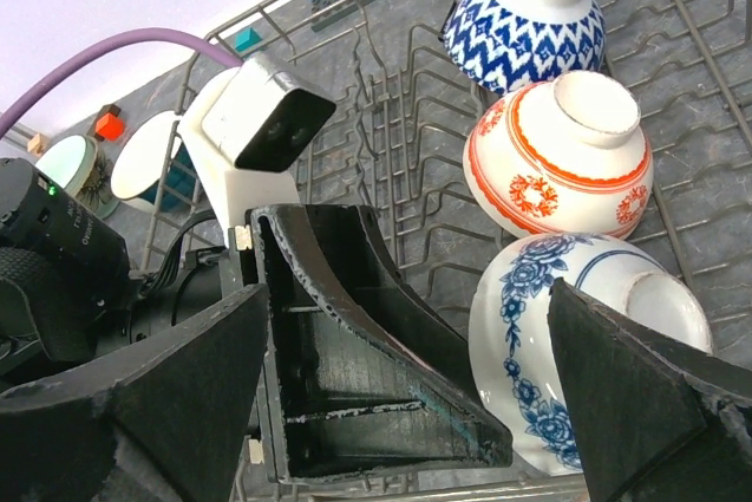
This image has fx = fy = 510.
How far is the red-white patterned bowl at (556, 147) from me, looking through this camera?
about 25.8 centimetres
Is the red-white patterned bowl at (556, 147) on the left or right of the gripper as seen in the photo?
right
Is the blue-and-white floral ceramic bowl at (524, 25) located on the left relative to the gripper in this image?
no
Compute the distance along the gripper's forward axis from the finger tips to the blue-and-white floral ceramic bowl at (524, 25).
about 21.7 centimetres
